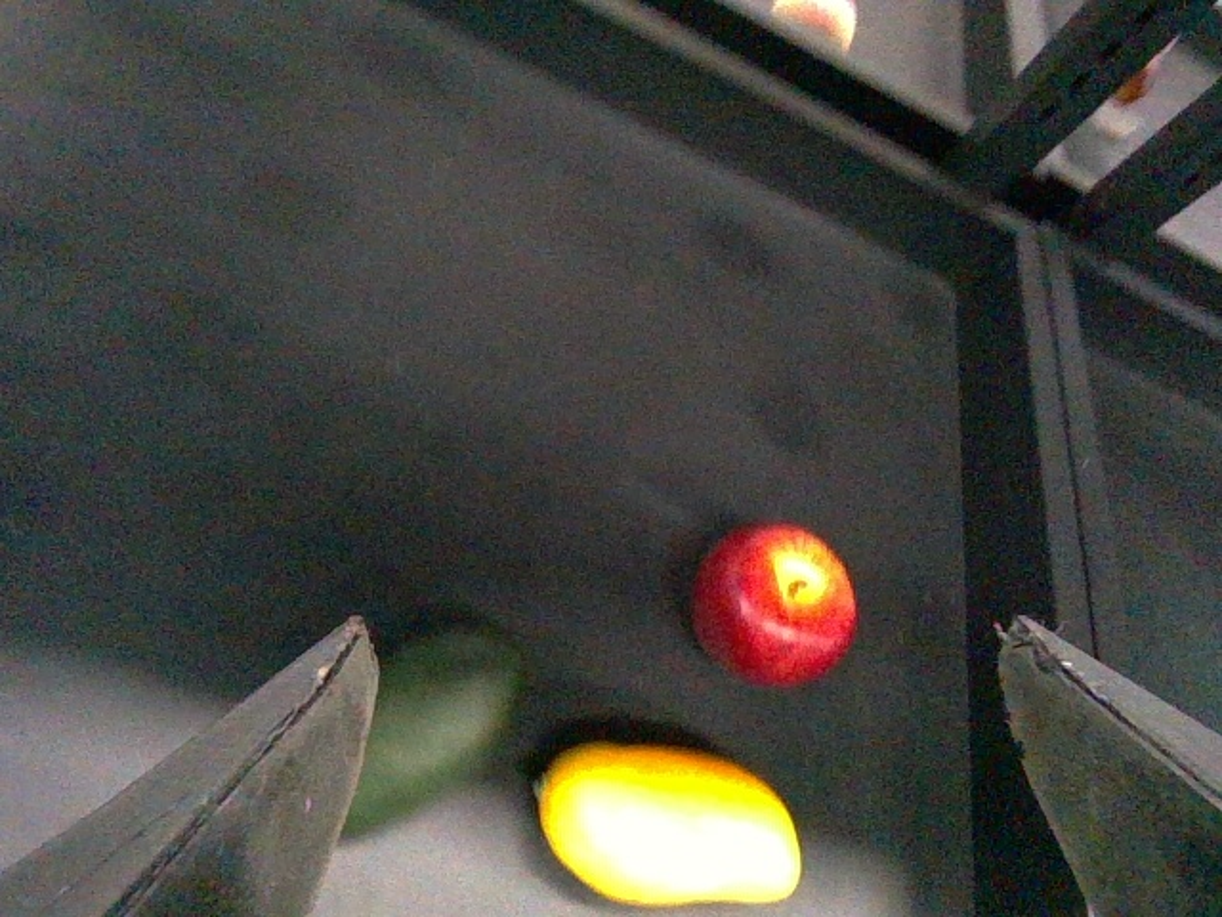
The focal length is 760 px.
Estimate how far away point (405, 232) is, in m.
0.480
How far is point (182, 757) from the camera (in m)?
0.074
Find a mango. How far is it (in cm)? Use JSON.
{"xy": [667, 828], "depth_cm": 32.3}
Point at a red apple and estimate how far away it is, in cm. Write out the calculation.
Pixel: (774, 602)
Edge pixels: (692, 605), (856, 605)
Apparent span = 856 - 692 = 164 px
True span ≈ 8.7 cm
Depth = focal length · true span / apparent span = 760 · 8.7 / 164 = 40.3 cm
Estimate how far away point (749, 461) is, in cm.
51.3
